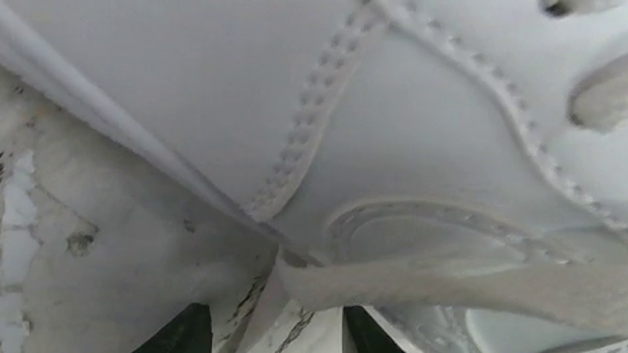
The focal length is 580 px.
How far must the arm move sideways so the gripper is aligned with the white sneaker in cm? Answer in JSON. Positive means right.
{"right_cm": 2.5}
